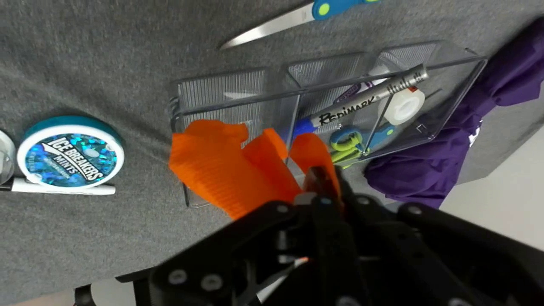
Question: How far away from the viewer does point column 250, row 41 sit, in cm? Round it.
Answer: It's 27cm away.

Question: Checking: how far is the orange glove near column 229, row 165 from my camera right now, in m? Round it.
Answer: Around 0.17m.

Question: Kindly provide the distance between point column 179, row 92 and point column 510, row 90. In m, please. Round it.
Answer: About 0.45m, straight-line.

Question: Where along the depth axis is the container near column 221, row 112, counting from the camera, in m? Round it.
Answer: Approximately 0.31m.

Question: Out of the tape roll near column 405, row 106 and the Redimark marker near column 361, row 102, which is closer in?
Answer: The Redimark marker is the nearer one.

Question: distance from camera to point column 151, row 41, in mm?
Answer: Point column 151, row 41 sits about 240mm away.

